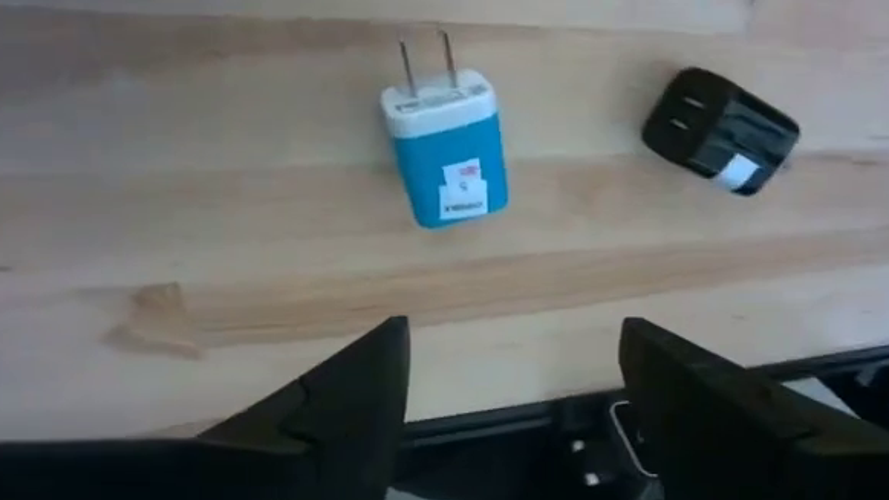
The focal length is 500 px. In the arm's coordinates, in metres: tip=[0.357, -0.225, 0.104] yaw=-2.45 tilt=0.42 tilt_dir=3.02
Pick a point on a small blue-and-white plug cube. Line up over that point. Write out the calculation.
Small blue-and-white plug cube: pixel (444, 153)
Where the gripper would land: (450, 207)
Error right in the picture ≈ -0.001 m
Error up in the picture ≈ 0.018 m
Picture right, in the arm's axes = (cos(yaw), sin(yaw)) = (cos(-2.45), sin(-2.45)) = (-0.770, -0.638)
Picture up, in the arm's axes = (-sin(yaw), cos(yaw)) = (0.638, -0.770)
Move = error right · picture right + error up · picture up = -0.001 · (-0.770, -0.638) + 0.018 · (0.638, -0.770) = (0.012, -0.013) m
Target = tip + move = (0.357, -0.225) + (0.012, -0.013) = (0.369, -0.238) m
Distance to move = √(0.012² + (-0.013)²) = 0.018 m
Lined up to begin with (within 0.02 m)? 0.018 < 0.02, so yes
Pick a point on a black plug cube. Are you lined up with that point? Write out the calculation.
Black plug cube: pixel (719, 110)
Where the gripper would land: (450, 207)
Error right in the picture ≈ 0.092 m
Error up in the picture ≈ 0.020 m
Picture right, in the arm's axes = (cos(yaw), sin(yaw)) = (cos(-2.45), sin(-2.45)) = (-0.770, -0.638)
Picture up, in the arm's axes = (-sin(yaw), cos(yaw)) = (0.638, -0.770)
Move = error right · picture right + error up · picture up = 0.092 · (-0.770, -0.638) + 0.020 · (0.638, -0.770) = (-0.058, -0.074) m
Target = tip + move = (0.357, -0.225) + (-0.058, -0.074) = (0.299, -0.299) m
Distance to move = √((-0.058)² + (-0.074)²) = 0.094 m
Lined up (within 0.02 m)? 0.094 ≥ 0.02, so no
